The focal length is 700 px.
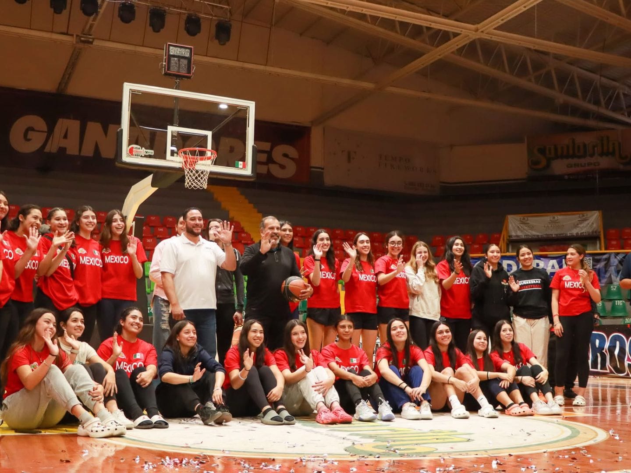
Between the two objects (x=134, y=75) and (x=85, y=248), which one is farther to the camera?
(x=134, y=75)

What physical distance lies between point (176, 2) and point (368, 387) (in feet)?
39.9

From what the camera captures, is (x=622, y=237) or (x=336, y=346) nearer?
(x=336, y=346)

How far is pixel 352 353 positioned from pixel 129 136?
4.33 m

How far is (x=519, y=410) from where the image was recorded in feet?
20.1

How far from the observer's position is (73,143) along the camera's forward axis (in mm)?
16062

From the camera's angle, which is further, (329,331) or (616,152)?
(616,152)

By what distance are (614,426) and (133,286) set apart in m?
4.02

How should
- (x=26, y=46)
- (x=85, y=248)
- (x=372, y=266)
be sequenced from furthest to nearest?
1. (x=26, y=46)
2. (x=372, y=266)
3. (x=85, y=248)

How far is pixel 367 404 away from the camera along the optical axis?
639 centimetres

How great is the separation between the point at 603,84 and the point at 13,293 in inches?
694

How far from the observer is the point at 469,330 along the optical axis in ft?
24.3

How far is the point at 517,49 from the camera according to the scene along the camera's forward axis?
56.3ft

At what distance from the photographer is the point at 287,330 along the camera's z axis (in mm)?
5813

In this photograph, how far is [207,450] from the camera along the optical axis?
399cm

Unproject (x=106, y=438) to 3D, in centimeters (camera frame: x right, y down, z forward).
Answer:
(-133, 128, 440)

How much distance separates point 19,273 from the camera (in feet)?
16.7

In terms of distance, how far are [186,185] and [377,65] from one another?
1010 centimetres

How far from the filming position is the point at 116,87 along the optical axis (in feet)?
55.0

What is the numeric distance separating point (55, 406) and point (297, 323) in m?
1.98

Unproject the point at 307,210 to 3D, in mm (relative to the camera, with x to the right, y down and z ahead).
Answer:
(-219, -699, 18687)

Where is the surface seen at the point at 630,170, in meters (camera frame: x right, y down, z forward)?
(8.21, -1.72, 18.34)

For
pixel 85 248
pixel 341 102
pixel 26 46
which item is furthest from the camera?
pixel 341 102
